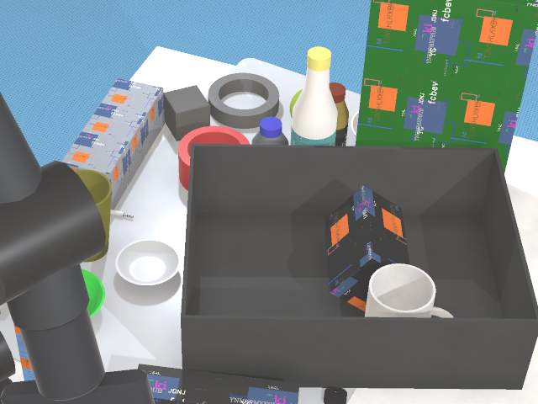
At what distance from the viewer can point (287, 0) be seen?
3446mm

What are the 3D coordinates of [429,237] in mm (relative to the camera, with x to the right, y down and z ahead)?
(215, 48, 1498)

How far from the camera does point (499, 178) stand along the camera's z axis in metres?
1.42

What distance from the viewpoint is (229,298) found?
1406mm

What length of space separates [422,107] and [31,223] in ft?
2.51

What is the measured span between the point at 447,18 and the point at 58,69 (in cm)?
195.4

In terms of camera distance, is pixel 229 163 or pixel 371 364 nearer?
pixel 371 364

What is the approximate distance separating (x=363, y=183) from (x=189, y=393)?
1.314ft

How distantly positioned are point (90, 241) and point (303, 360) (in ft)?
1.59

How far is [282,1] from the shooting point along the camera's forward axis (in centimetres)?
344.2

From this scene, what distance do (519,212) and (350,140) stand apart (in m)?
0.27

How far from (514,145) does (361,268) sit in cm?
44.1

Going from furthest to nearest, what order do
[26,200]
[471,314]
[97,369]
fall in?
[471,314], [97,369], [26,200]

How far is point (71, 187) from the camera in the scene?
2.764 feet

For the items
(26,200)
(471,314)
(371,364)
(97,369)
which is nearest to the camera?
(26,200)

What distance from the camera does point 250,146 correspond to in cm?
144.5

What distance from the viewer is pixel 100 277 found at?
1.43 metres

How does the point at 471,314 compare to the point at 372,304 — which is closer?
the point at 372,304

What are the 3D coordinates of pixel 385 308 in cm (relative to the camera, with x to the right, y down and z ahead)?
(13.2, 12.1, 126.7)

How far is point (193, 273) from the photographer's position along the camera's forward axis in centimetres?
143.6

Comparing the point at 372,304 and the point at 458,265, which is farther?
the point at 458,265

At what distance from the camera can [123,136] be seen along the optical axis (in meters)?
1.53

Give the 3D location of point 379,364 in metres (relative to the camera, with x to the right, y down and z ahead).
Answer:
(0.127, 0.187, 1.283)
